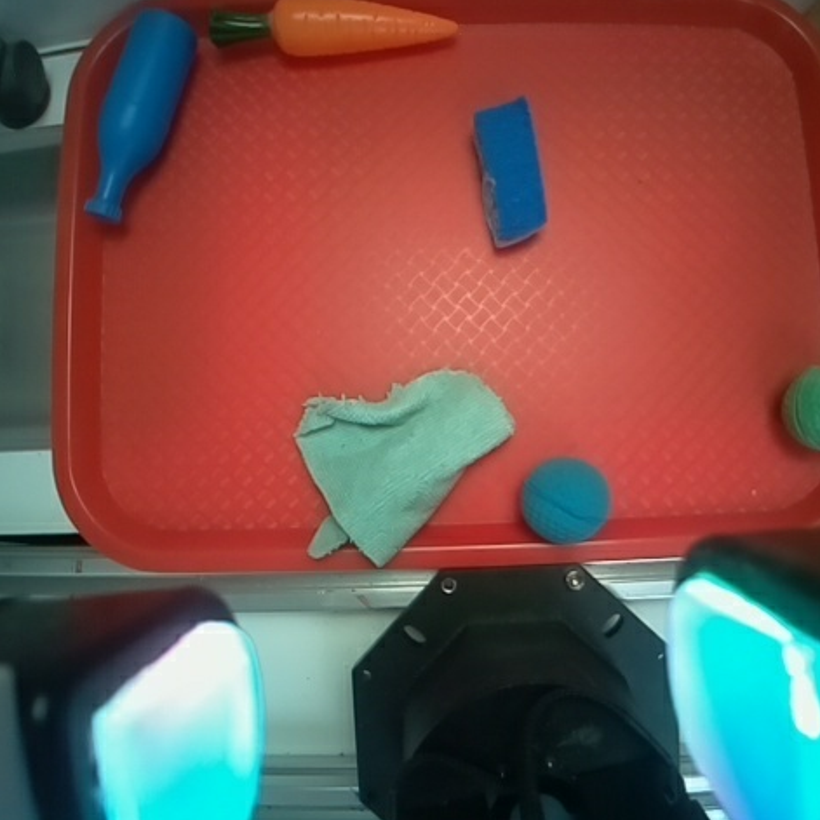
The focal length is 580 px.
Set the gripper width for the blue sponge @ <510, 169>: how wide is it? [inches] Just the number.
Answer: 1.1
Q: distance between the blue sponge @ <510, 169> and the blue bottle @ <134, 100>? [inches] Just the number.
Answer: 7.5
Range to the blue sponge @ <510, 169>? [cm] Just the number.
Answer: 27.3
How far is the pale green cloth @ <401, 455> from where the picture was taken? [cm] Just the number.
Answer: 26.6
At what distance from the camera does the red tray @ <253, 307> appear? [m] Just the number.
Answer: 0.288
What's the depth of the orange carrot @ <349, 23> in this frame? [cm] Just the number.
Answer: 28.0
